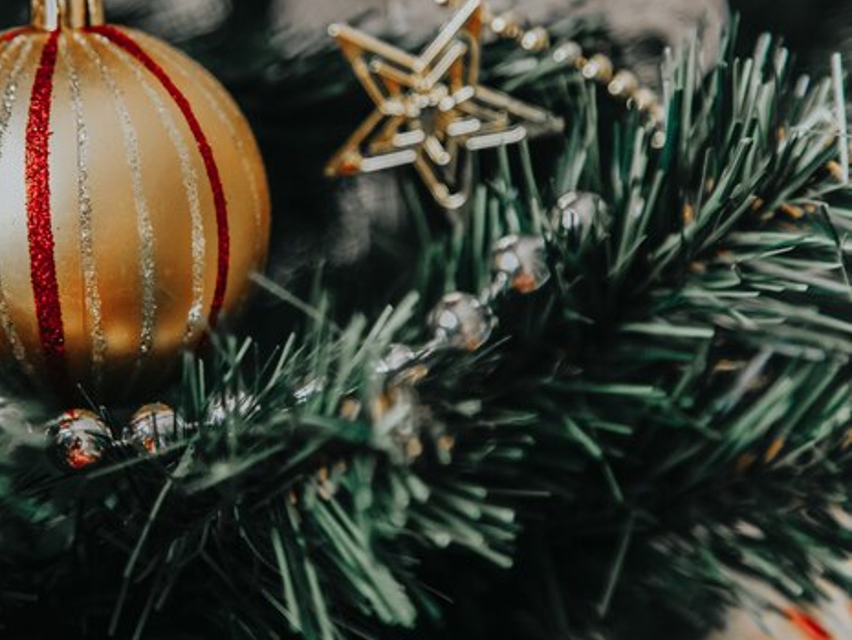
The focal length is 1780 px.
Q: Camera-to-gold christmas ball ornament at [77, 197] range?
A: The gold christmas ball ornament at [77, 197] has a depth from the camera of 28.0cm.
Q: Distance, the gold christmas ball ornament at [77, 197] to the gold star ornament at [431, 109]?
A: The gold christmas ball ornament at [77, 197] and the gold star ornament at [431, 109] sit about 8.7cm from each other.
